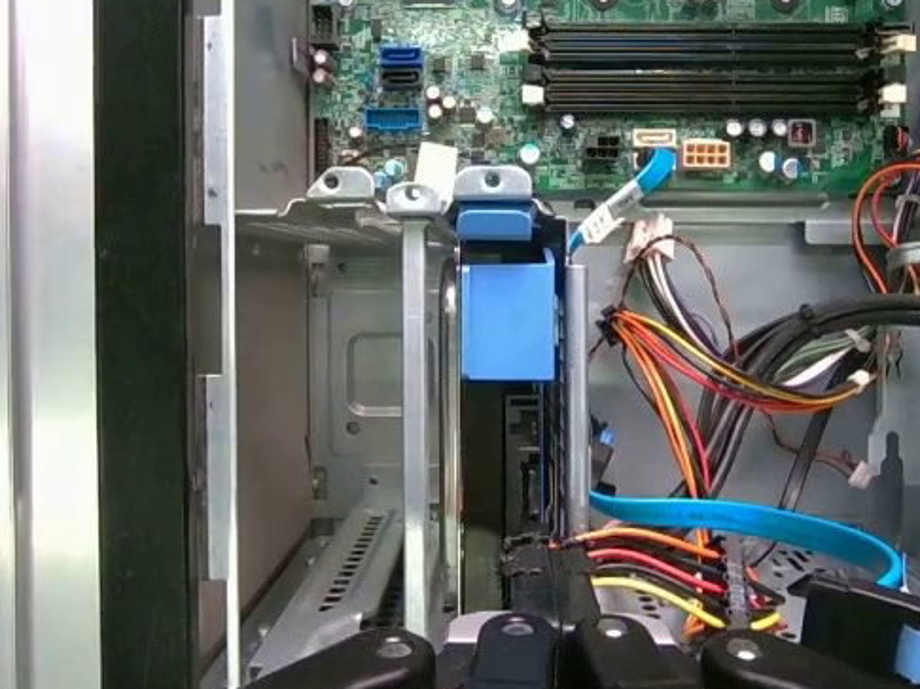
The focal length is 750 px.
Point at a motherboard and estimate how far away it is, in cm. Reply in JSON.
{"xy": [561, 2], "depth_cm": 31.0}
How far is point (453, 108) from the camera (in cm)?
30.6
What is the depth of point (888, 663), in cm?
11.6
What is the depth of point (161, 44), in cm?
15.4
